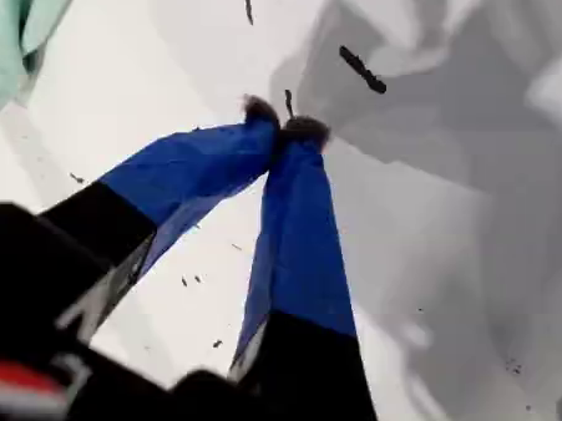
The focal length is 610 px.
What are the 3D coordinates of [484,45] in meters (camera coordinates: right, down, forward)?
(0.040, -0.033, 0.122)

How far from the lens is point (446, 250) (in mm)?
144

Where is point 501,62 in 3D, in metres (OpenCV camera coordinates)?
(0.043, -0.029, 0.121)

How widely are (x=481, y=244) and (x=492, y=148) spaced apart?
0.074 feet

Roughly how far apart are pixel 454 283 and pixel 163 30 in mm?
115

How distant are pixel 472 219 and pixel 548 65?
0.037 meters

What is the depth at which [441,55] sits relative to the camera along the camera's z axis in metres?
0.129

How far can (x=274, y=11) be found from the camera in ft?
0.509

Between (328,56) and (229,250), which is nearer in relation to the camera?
(328,56)

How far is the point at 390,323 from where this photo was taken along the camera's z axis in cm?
16.4

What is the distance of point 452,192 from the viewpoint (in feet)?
0.453

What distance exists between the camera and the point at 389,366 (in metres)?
0.170

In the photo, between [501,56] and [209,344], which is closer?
[501,56]

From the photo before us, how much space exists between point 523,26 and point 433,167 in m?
0.036

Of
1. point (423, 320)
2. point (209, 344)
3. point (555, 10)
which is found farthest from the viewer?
point (209, 344)

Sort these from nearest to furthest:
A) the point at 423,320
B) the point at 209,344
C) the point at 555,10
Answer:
the point at 555,10 → the point at 423,320 → the point at 209,344

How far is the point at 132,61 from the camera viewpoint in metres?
0.207

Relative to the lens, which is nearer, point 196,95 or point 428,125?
point 428,125

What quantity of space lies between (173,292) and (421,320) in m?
0.121

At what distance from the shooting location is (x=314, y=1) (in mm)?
146

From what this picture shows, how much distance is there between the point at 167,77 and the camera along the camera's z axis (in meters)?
0.196

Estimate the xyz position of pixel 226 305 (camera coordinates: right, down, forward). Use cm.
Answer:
(-2.0, 3.5, 22.6)

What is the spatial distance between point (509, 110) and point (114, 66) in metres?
0.144
